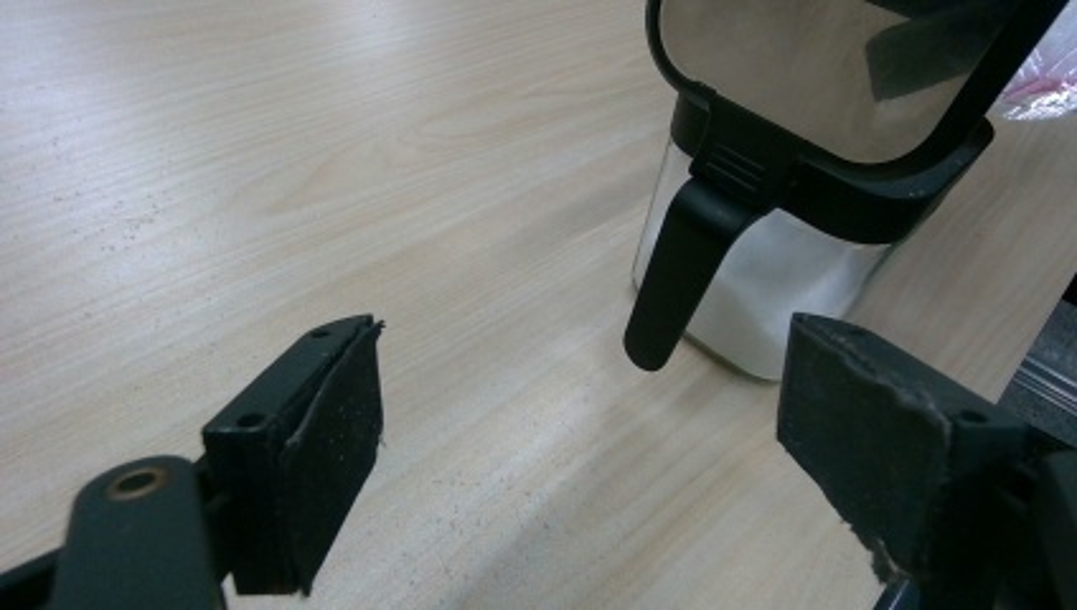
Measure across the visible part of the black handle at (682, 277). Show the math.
Physical size ~ 1.7 cm
Edges: (651, 257), (704, 292)
Size in pixels = sqrt((704 - 651)**2 + (292 - 257)**2) = 64 px
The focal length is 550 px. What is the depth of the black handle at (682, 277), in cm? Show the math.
Distance = focal length * physical size / size in pixels = 550 * 1.7 / 64 = 14.6 cm
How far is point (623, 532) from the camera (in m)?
0.15
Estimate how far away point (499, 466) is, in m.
0.16
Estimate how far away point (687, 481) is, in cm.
16.5
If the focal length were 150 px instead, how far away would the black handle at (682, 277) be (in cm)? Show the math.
Distance = focal length * physical size / size in pixels = 150 * 1.7 / 64 = 4.0 cm
